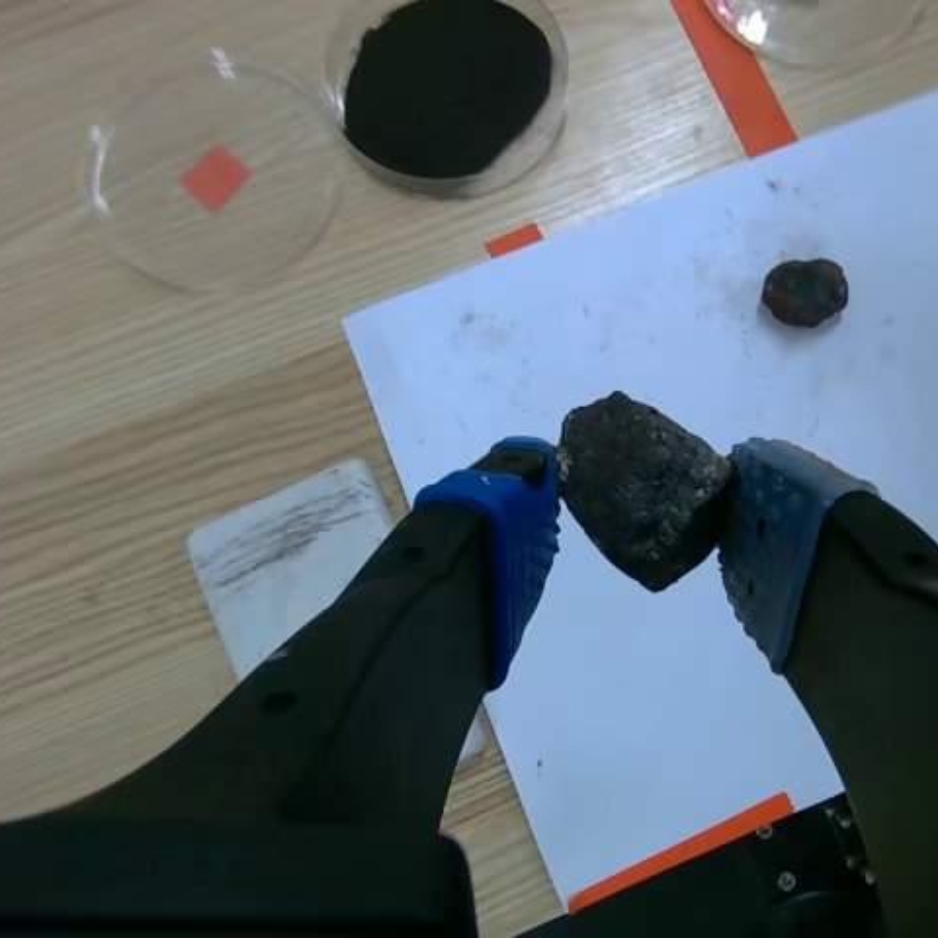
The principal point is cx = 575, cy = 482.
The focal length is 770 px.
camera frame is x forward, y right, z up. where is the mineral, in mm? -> (138, 11, 1)
